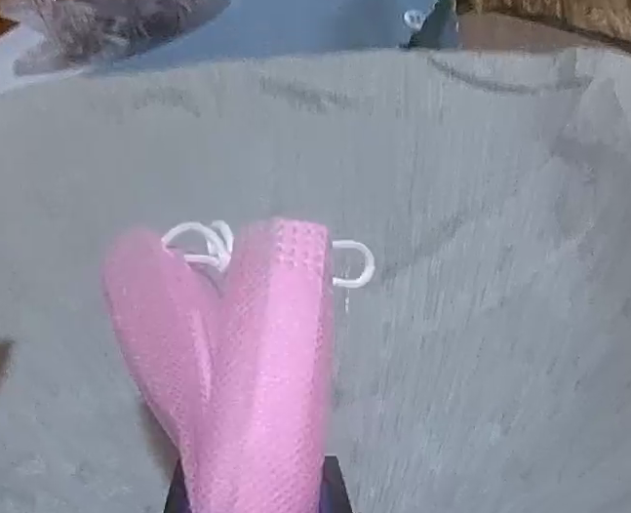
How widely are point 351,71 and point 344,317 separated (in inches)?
8.05

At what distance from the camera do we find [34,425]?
21.3cm

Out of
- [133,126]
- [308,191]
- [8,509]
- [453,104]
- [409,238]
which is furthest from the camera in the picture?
[133,126]

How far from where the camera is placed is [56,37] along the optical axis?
56.9 centimetres

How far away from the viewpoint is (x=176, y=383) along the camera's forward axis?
12.2 centimetres

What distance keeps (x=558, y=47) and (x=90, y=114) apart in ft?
5.649

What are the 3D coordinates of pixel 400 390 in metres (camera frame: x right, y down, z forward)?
(0.030, 0.046, 0.204)

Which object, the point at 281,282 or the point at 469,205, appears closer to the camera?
the point at 281,282

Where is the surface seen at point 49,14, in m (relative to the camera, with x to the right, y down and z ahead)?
(-0.256, -0.249, 0.521)

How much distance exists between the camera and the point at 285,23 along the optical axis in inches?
22.36

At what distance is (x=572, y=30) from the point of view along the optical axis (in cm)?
186.3

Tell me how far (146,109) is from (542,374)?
320 mm

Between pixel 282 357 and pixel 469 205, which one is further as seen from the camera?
pixel 469 205

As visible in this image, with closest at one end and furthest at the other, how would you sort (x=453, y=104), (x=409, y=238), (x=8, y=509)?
(x=8, y=509), (x=409, y=238), (x=453, y=104)

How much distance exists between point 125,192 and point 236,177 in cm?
6.8

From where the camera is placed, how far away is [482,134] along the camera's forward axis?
317mm

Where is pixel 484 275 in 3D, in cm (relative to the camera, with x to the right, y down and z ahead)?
(7.0, 0.7, 24.1)

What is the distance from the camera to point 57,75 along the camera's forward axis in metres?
0.564

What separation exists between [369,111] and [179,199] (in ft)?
0.398

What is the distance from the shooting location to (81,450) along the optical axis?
0.659ft

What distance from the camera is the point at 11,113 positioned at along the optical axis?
1.559ft

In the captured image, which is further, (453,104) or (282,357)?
(453,104)

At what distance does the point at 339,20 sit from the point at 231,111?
263 mm
